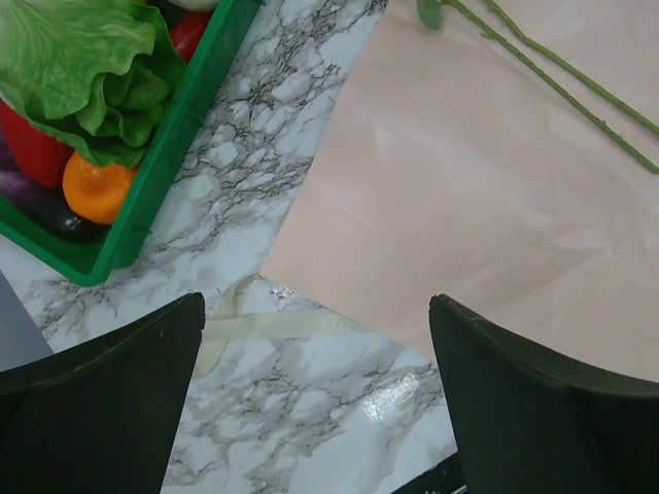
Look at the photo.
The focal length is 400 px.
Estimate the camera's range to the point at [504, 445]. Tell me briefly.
Roughly 8.7 cm.
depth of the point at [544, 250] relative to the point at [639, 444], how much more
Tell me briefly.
Looks like 29.4 cm.
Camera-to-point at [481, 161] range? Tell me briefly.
Roughly 35.5 cm from the viewpoint.
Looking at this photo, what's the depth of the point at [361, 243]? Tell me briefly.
I'd estimate 37.7 cm.
